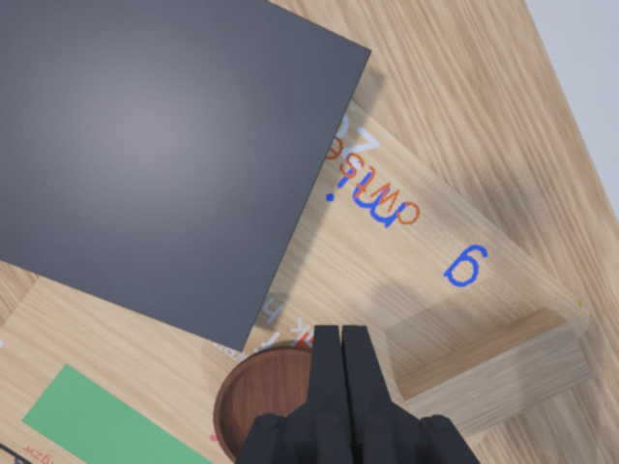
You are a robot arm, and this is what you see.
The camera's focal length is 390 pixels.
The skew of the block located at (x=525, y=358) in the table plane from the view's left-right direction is 28 deg.
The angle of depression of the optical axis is 81 deg.
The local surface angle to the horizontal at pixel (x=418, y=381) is 90 deg.
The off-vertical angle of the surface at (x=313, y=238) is 90 deg.
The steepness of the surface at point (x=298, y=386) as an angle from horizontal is 0 deg.
